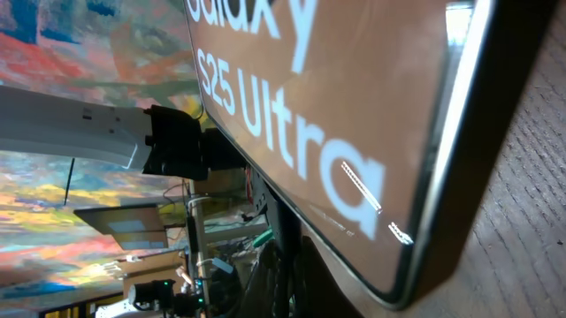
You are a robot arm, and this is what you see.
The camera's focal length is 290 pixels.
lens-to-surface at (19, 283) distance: 3.06 meters.
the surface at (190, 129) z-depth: 0.38 meters.
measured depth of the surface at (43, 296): 3.61 meters.
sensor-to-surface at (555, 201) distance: 0.12 meters.
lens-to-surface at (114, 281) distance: 3.74 meters.
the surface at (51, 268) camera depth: 2.85 meters.
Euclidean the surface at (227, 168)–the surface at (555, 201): 0.35 meters.
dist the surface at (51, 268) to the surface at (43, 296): 1.22 meters.
